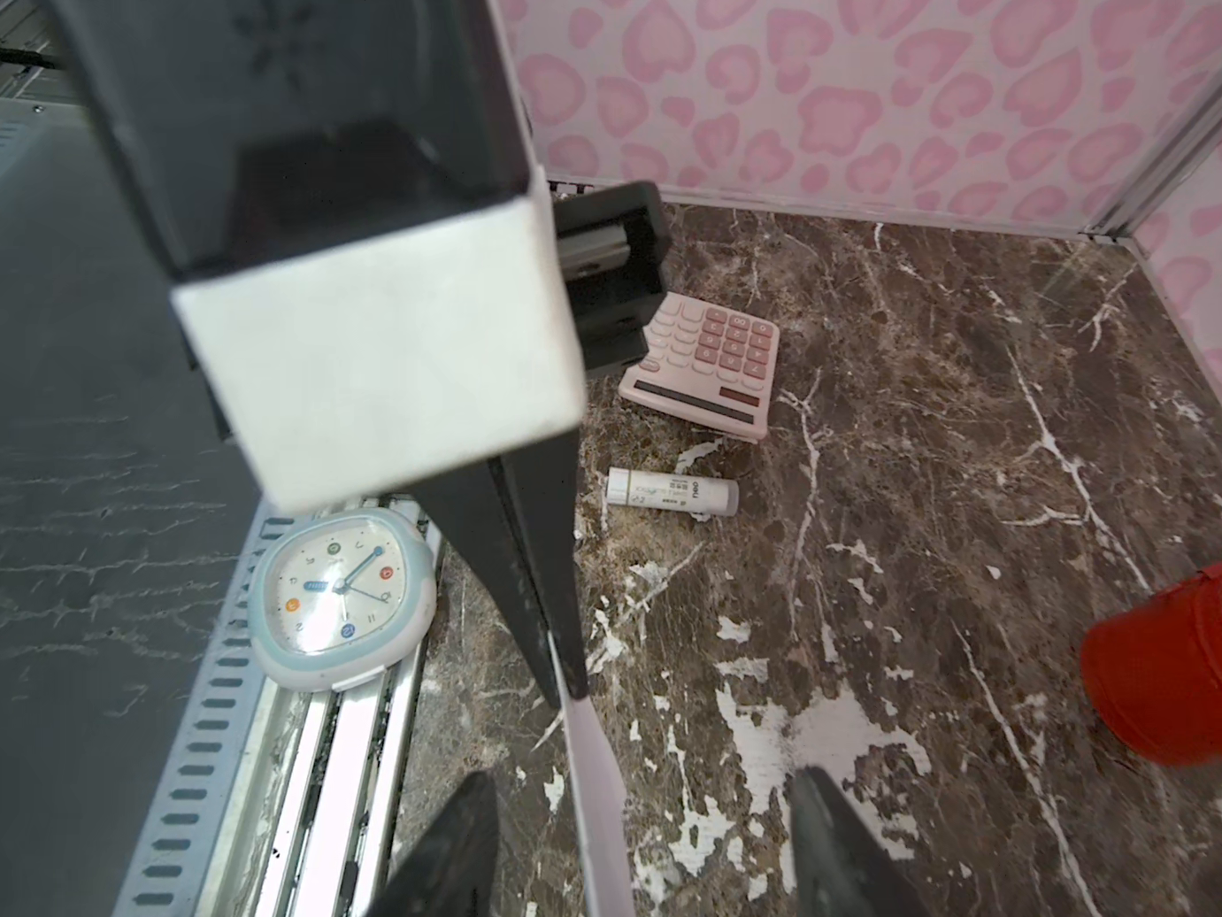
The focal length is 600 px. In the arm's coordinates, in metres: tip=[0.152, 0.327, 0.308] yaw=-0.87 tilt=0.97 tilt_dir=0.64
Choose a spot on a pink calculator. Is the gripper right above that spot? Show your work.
Pink calculator: pixel (703, 361)
Going straight down, the gripper lands at: (591, 757)
Offset right in the picture ≈ 0.083 m
Offset up in the picture ≈ 0.272 m
Picture right, in the arm's axes = (cos(yaw), sin(yaw)) = (cos(-0.87), sin(-0.87)) = (0.645, -0.764)
Picture up, in the arm's axes = (-sin(yaw), cos(yaw)) = (0.764, 0.645)
Move = offset right × picture right + offset up × picture up = 0.083 × (0.645, -0.764) + 0.272 × (0.764, 0.645) = (0.261, 0.112) m
Goal = tip + move = (0.152, 0.327) + (0.261, 0.112) = (0.413, 0.439) m
Length of the move = √(0.261² + 0.112²) = 0.284 m
Lined up (within 0.02 m)? 0.284 ≥ 0.02, so no
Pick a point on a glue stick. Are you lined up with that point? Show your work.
Glue stick: pixel (672, 491)
Going straight down, the gripper lands at: (591, 757)
Offset right in the picture ≈ 0.052 m
Offset up in the picture ≈ 0.160 m
Picture right, in the arm's axes = (cos(yaw), sin(yaw)) = (cos(-0.87), sin(-0.87)) = (0.645, -0.764)
Picture up, in the arm's axes = (-sin(yaw), cos(yaw)) = (0.764, 0.645)
Move = offset right × picture right + offset up × picture up = 0.052 × (0.645, -0.764) + 0.160 × (0.764, 0.645) = (0.156, 0.063) m
Goal = tip + move = (0.152, 0.327) + (0.156, 0.063) = (0.308, 0.390) m
Length of the move = √(0.156² + 0.063²) = 0.168 m
Lined up (within 0.02 m)? 0.168 ≥ 0.02, so no
